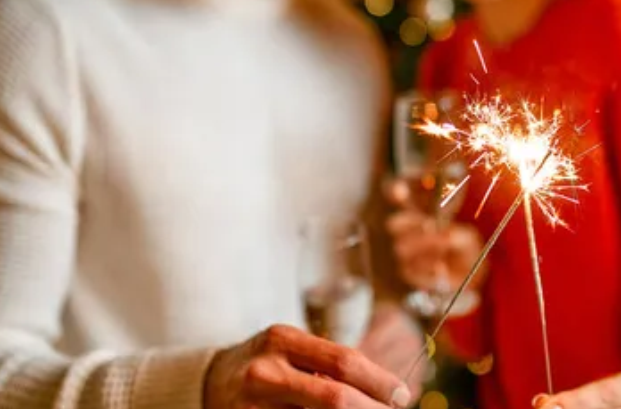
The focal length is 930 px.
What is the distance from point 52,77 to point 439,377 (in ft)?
2.23

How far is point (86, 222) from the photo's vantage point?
712 millimetres

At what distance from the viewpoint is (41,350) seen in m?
0.64

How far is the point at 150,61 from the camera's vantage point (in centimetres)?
72

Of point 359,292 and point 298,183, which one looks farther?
point 298,183

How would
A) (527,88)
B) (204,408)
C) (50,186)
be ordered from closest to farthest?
(527,88)
(204,408)
(50,186)

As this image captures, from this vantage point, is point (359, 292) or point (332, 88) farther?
point (332, 88)

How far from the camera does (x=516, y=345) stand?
0.52 metres

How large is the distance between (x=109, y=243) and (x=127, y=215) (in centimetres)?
3

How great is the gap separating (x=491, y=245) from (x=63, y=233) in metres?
0.35

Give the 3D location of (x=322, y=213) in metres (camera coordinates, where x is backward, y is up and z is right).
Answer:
(-0.72, -0.01, 0.01)

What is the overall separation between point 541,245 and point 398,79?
605 millimetres

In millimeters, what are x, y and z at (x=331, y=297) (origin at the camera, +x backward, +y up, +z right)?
(-602, -60, 13)

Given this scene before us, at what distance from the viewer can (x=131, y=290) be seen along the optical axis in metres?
0.71

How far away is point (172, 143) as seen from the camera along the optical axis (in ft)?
2.30

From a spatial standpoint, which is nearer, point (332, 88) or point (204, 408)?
point (204, 408)

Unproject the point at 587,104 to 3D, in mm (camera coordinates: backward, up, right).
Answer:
(-468, 51, 143)

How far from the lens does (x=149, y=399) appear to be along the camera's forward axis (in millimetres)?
570

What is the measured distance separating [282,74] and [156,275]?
0.19 metres

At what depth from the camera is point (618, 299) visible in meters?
0.49

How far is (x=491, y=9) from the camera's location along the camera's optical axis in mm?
611

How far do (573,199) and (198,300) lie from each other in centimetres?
34

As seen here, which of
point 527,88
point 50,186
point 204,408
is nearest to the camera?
point 527,88
